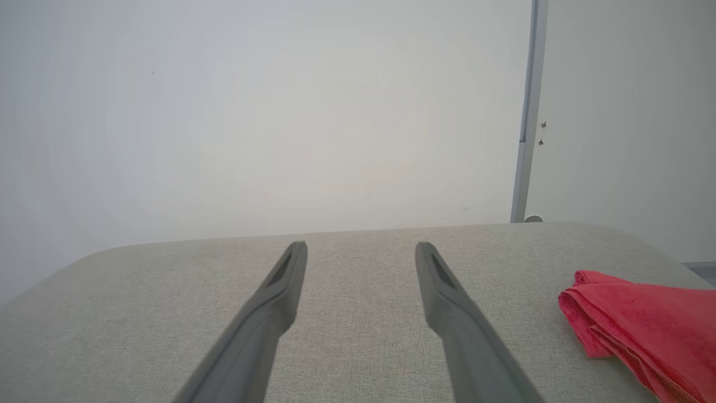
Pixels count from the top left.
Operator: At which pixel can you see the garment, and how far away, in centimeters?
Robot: (643, 330), 20.2cm
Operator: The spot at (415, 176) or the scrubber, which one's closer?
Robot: I'd need a view that shows the scrubber, and this one doesn't.
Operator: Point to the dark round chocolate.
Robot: I can't answer that: there isn't a dark round chocolate in the photo.
